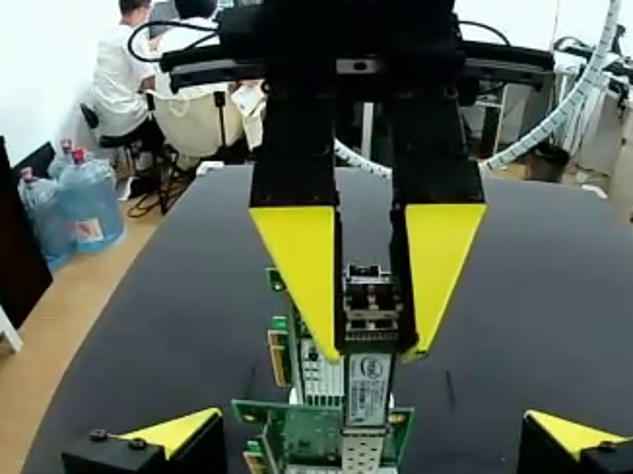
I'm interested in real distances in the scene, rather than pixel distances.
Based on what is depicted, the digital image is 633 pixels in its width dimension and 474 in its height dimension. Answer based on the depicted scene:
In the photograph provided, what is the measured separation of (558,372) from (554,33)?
2.845 m

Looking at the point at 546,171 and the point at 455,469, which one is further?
the point at 546,171

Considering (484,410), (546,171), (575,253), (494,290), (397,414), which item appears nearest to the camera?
(397,414)

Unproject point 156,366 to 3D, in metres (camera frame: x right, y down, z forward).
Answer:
(-0.146, 0.111, 0.332)

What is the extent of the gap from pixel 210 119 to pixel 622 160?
203.4 cm

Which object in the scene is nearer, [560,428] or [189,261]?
[560,428]

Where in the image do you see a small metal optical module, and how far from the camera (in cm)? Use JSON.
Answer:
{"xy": [369, 327], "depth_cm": 10.2}

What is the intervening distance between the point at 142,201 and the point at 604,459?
2446mm

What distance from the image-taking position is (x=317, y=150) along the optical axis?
4.47 inches

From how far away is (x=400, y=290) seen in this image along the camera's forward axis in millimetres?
105

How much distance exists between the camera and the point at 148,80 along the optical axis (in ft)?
6.506

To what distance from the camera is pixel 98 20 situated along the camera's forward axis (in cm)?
217.3

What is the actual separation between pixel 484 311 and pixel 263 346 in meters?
0.216

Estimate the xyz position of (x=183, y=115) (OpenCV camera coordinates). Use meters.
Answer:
(-0.644, -0.580, 1.827)

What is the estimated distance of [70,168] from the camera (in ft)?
5.491

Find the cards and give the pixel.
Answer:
(334, 455)

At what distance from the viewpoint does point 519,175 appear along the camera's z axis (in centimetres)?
235.3

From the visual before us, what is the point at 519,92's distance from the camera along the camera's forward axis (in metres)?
2.401

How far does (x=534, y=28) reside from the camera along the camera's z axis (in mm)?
2266
